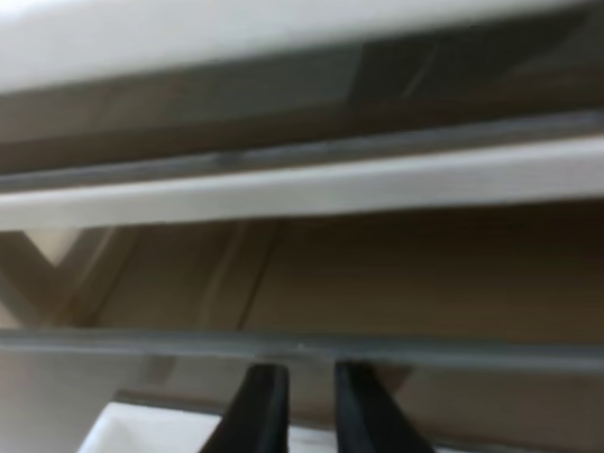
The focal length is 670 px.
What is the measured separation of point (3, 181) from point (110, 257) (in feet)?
0.42

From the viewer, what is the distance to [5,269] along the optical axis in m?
0.24

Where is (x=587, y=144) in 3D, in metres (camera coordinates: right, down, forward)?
(0.045, -0.013, 0.108)

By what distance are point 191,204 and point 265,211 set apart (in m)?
0.02

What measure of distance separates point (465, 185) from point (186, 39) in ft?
0.17

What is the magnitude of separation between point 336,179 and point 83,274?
17.8 cm

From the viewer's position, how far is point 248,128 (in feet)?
0.41

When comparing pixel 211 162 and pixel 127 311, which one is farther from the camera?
pixel 127 311

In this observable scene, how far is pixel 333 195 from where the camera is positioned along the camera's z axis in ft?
0.42

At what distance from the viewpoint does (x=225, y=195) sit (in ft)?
0.44

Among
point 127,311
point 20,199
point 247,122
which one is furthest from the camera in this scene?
point 127,311

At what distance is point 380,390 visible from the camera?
0.336ft

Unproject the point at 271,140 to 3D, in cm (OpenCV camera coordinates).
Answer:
(-0.6, -1.6, 12.8)

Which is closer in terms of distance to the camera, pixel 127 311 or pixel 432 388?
pixel 432 388

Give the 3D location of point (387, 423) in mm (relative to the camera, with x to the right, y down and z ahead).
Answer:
(12, 27, 93)

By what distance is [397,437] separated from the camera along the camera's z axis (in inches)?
3.50

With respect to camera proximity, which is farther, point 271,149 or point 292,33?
point 271,149

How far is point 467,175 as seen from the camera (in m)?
0.12

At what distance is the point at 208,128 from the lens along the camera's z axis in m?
0.13

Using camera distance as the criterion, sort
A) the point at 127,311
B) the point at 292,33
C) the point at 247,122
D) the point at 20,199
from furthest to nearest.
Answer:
the point at 127,311 → the point at 20,199 → the point at 247,122 → the point at 292,33

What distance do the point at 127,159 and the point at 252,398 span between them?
2.60 inches

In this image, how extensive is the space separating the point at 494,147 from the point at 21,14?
0.259ft

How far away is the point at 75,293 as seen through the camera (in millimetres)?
271
